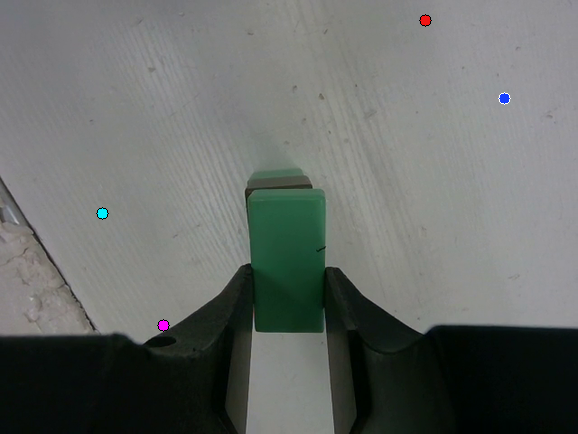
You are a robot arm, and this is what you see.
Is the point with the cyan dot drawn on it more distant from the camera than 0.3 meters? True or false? False.
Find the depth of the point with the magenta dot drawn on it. 0.228 meters.
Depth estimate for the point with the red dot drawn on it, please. 0.189 meters.
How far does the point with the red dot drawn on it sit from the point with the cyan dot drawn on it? 0.211 meters.
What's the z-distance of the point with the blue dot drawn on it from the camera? 0.200 meters.
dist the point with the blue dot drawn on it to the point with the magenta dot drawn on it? 0.247 meters.
